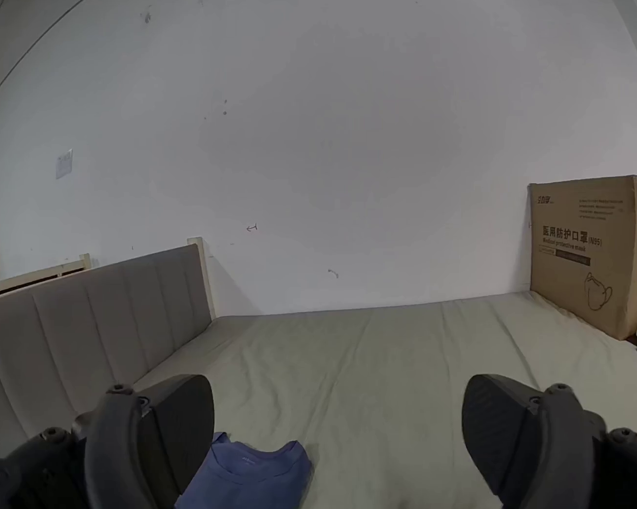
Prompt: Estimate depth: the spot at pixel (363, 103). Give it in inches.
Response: 40.7 inches or so.

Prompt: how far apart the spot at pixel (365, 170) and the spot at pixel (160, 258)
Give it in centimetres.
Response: I'd say 85.6 centimetres.

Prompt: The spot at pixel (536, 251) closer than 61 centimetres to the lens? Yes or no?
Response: No

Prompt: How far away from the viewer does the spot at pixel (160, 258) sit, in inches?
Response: About 35.6 inches.

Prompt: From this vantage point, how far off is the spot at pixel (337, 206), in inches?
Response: That's 44.0 inches.

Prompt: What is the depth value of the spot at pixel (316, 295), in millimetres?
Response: 1182 millimetres from the camera.

